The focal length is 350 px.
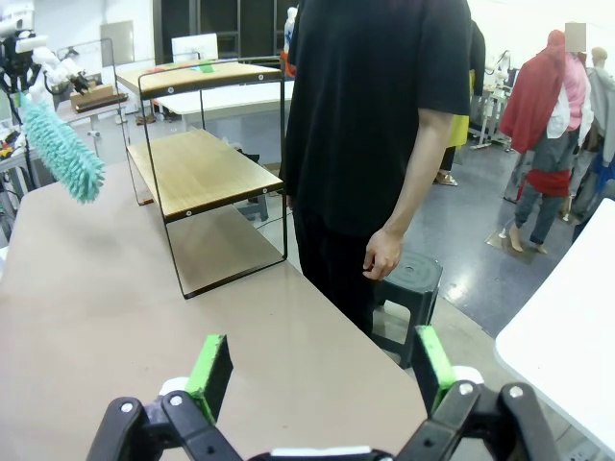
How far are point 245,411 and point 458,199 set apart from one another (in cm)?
285.3

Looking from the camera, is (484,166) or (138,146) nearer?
(138,146)

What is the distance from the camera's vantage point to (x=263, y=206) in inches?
91.94

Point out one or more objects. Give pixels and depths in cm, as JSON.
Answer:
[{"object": "person", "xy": [375, 115], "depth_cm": 61.5}]

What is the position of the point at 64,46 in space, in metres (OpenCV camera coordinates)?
(-4.132, -3.281, 4.170)

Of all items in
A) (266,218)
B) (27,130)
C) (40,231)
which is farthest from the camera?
(266,218)

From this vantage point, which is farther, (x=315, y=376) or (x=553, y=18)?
(x=553, y=18)

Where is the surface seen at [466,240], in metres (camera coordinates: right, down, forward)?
(1.116, 0.009, 2.262)

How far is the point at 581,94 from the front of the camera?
4.906 feet

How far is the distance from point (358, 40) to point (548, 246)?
2.443 meters

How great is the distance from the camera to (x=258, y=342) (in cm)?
48.9

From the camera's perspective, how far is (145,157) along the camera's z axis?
663mm

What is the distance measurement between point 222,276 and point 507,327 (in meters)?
0.509

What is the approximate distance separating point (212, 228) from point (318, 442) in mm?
513

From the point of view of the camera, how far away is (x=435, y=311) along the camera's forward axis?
5.558 ft

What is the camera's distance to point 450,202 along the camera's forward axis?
2.745m

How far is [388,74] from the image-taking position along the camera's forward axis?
569mm

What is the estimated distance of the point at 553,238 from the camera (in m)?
2.305
